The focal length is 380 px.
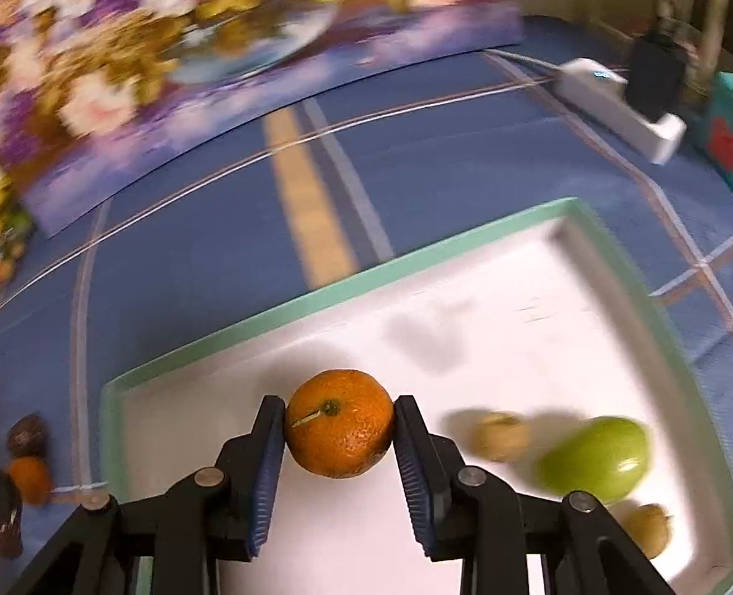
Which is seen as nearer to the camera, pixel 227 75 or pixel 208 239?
pixel 208 239

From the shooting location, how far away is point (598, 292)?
18.5cm

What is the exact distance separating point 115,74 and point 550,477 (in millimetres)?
437

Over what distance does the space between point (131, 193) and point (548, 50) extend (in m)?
0.480

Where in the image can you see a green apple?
(596, 459)

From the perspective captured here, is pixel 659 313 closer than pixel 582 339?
Yes

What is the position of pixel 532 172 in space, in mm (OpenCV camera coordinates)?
(116, -86, 234)

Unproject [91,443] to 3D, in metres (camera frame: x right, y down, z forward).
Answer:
(-0.188, 0.101, 0.196)

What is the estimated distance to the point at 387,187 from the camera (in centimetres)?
24.5

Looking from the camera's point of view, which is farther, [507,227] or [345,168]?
[345,168]

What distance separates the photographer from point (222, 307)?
0.737 feet

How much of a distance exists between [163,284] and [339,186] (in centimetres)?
14.4

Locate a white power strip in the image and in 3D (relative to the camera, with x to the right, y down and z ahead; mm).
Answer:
[621, 102], at (212, -160, 227)

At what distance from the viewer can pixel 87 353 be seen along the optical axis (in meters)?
0.230

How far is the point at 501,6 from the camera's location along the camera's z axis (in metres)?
0.297

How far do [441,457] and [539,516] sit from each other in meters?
0.029

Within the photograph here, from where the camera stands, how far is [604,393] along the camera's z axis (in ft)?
0.525

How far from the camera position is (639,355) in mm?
163

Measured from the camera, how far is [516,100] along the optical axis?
0.281 m
